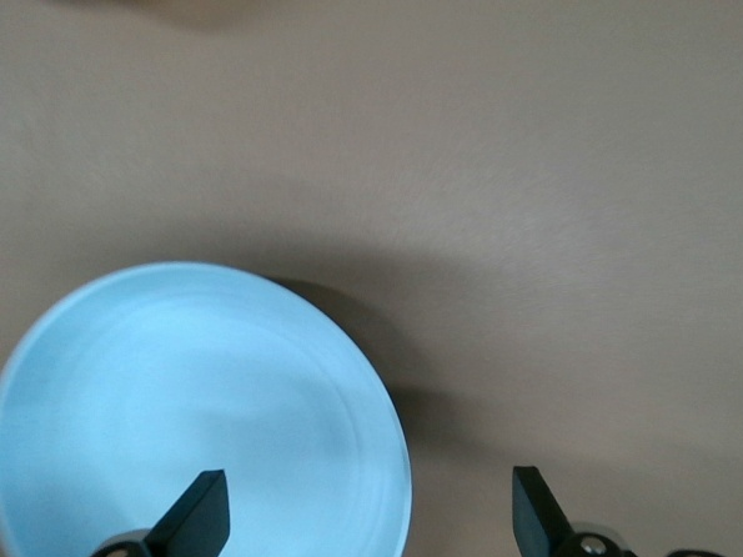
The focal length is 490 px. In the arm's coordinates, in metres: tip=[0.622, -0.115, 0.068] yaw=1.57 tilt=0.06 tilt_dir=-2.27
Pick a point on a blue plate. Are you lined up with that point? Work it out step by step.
Blue plate: at (170, 371)
Spot straight below the gripper: (385, 418)
Gap right in the picture ≈ -0.108 m
Gap up in the picture ≈ 0.020 m
Picture right, in the arm's axes = (cos(yaw), sin(yaw)) = (cos(1.57), sin(1.57)) = (0.001, 1.000)
Picture up, in the arm's axes = (-sin(yaw), cos(yaw)) = (-1.000, 0.001)
Move = gap right × picture right + gap up × picture up = -0.108 × (0.001, 1.000) + 0.020 × (-1.000, 0.001) = (-0.020, -0.108) m
New position = tip + move = (0.622, -0.115) + (-0.020, -0.108) = (0.602, -0.223) m
Distance to move = √((-0.020)² + (-0.108)²) = 0.110 m
Lined up (within 0.02 m)? 0.110 ≥ 0.02, so no
